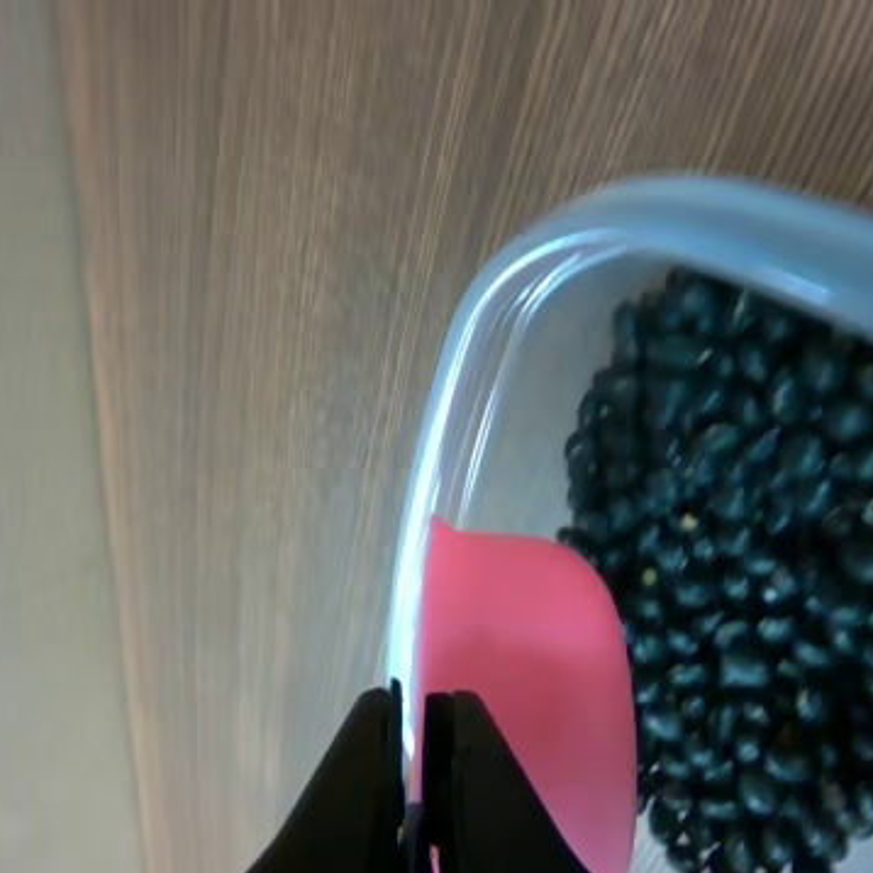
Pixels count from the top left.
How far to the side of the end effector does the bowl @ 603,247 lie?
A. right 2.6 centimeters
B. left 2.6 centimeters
A
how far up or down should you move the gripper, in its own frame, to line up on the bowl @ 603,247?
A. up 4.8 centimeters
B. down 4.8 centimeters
A
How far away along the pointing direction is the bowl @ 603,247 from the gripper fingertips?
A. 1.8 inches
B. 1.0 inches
A
